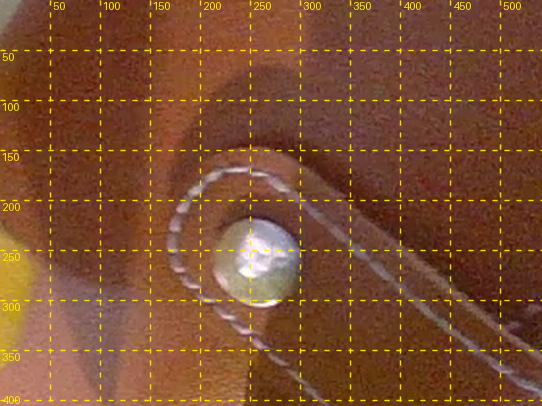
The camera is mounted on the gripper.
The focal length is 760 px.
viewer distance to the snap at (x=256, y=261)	8.2 cm.
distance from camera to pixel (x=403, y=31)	7.9 cm.
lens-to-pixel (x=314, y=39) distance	8.1 cm.
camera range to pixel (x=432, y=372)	7.9 cm.
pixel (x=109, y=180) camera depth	9.1 cm.
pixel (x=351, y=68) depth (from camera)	8.0 cm.
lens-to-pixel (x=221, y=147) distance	8.6 cm.
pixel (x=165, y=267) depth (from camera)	8.9 cm.
